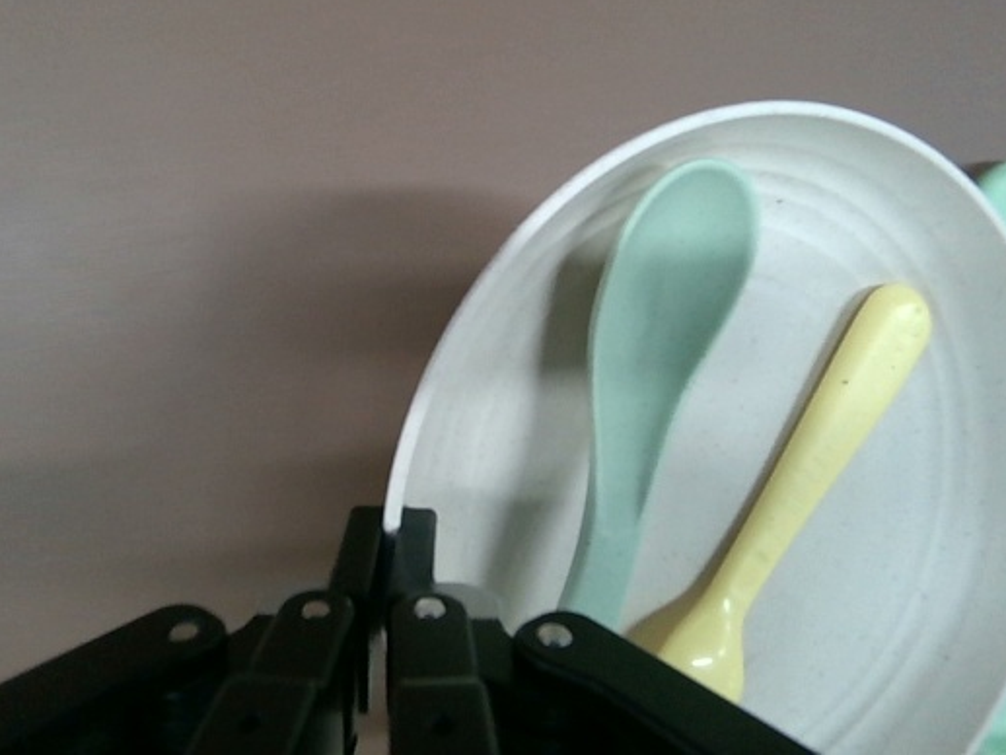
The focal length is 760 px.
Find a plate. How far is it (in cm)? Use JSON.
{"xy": [892, 619], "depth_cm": 19.8}
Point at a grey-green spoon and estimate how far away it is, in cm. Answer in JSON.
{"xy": [680, 263], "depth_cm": 17.3}
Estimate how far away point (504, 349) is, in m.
0.171
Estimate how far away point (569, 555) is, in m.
0.187
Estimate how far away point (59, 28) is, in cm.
25.7
